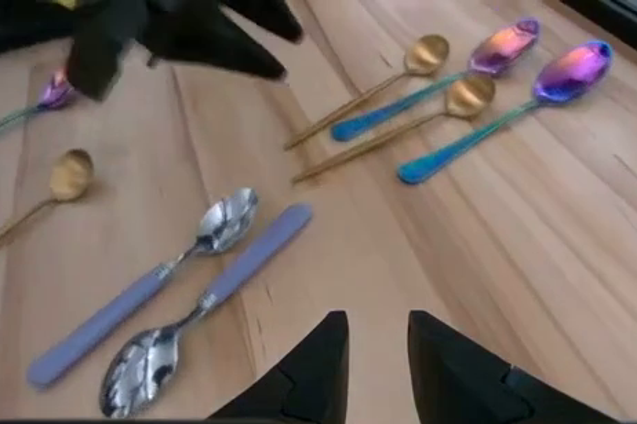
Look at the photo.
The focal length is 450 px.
> Using only one horizontal arrow key, which one, right or left, walks a crosshair from the lavender handle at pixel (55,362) onto the silver spoon at pixel (226,220)?
right
> For a grab at the centre of this view, which way should the robot correct to get the lavender handle, left or right?
left
> Is a small leftward camera yaw a good way to centre the gold spoon at pixel (425,57)?
no
> Would the purple-and-teal spoon at pixel (58,95) need a longer hook than the lavender handle to pull it in to the camera?
yes
> After releasing the gold spoon at pixel (425,57), which way in the camera image should the wrist move to get to the silver spoon at pixel (226,220), left or right?
left
> Discarding the one that sits lower in the picture, which of the silver spoon at pixel (226,220) or the gold spoon at pixel (425,57) is kept?
the gold spoon
